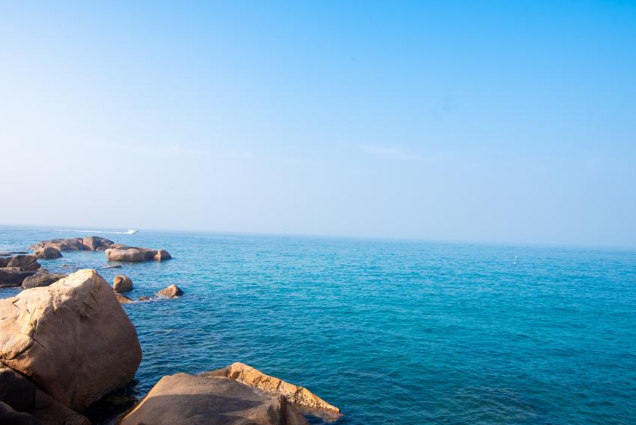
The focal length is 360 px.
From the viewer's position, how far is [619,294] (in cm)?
4362

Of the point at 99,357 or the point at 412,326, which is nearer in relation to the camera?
the point at 99,357

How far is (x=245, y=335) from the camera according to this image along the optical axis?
2080 cm

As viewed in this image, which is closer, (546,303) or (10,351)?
(10,351)

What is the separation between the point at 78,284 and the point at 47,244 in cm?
6617

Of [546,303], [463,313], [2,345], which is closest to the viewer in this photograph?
[2,345]

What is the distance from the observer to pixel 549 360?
19.6 meters

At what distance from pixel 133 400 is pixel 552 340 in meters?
24.5

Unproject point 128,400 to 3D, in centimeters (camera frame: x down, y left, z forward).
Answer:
(653, 656, 1223)

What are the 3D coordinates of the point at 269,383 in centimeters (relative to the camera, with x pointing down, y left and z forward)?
(632, 178, 1308)

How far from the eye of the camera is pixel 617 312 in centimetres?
3362

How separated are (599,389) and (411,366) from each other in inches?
317

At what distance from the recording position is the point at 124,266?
50.1 m

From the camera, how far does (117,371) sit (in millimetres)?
12690

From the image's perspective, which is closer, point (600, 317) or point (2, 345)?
point (2, 345)

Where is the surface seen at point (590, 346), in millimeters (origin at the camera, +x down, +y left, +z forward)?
(8423, -17008, 22672)

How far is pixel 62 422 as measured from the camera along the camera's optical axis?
9438 mm

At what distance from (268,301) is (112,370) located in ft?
60.9

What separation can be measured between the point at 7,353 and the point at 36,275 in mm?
27443

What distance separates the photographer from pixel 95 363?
39.1 ft

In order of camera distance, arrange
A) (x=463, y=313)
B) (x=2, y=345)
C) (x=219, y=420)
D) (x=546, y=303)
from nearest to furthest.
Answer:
(x=219, y=420) → (x=2, y=345) → (x=463, y=313) → (x=546, y=303)

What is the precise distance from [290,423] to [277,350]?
9.25 meters

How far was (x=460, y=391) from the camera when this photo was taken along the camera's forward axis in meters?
14.9
